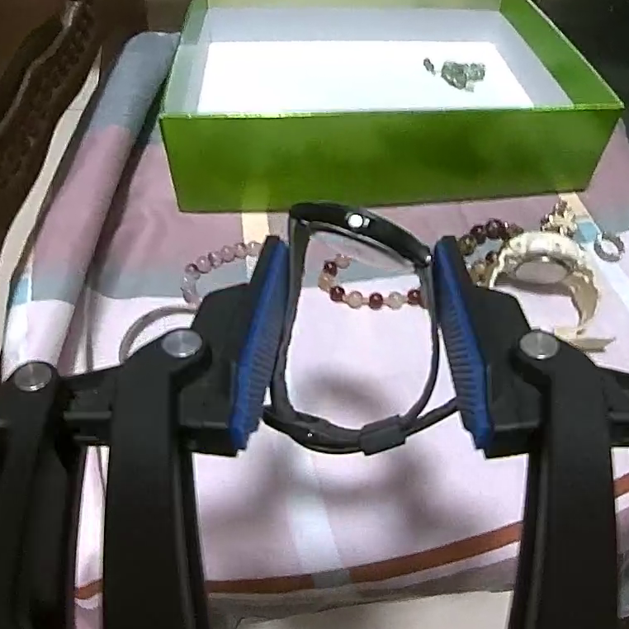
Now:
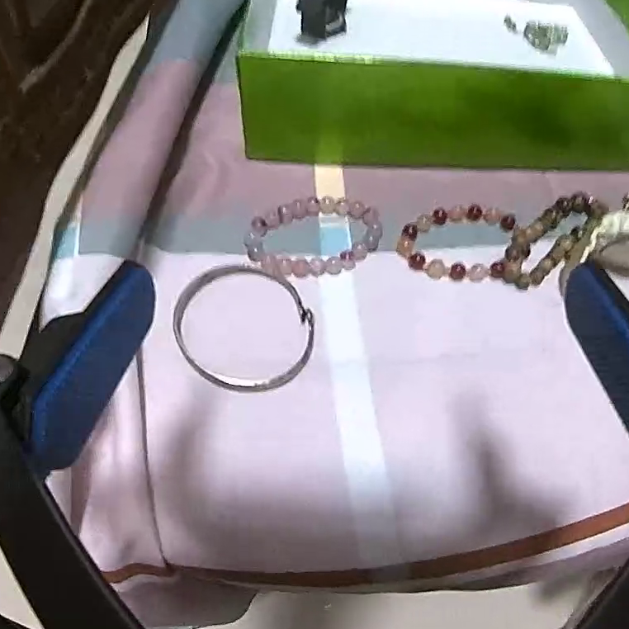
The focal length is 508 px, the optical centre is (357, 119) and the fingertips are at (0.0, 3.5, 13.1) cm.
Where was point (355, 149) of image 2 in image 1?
[278, 196]
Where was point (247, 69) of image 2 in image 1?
[171, 132]
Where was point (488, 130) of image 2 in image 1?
[405, 168]
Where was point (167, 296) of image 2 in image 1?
[113, 336]
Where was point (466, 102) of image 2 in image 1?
[383, 144]
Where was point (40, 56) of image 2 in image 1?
out of view
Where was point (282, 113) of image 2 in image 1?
[208, 168]
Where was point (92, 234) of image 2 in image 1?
[42, 284]
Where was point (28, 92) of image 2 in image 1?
out of view
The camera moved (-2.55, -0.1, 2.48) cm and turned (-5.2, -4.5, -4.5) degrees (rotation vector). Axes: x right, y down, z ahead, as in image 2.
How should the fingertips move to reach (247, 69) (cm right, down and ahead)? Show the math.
In image 1: (171, 132)
Lens distortion: too large to triangulate
Depth ~ 23.1 cm
Right of the camera = (x - centre x) * depth / focal length = (247 - 357) * 23.1 / 508 = -5.0 cm
Down from the camera = (y - centre y) * depth / focal length = (69 - 119) * 23.1 / 508 = -2.3 cm
Offset = (right, down, depth) - fingertips = (-5.0, -2.3, 23.1) - (0.0, 3.5, 13.1) = (-5.0, -5.8, 10.0) cm
Between the fingers? no
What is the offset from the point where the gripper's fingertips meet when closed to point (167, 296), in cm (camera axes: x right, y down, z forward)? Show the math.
In image 1: (113, 336)
Lens distortion: too large to triangulate
Depth ~ 20.7 cm
Right of the camera ~ -8.5 cm
Down from the camera ~ 8.0 cm
Offset = (right, down, depth) - fingertips = (-8.5, 8.0, 20.7) - (0.0, 3.5, 13.1) = (-8.5, 4.5, 7.6) cm
Between the fingers? no
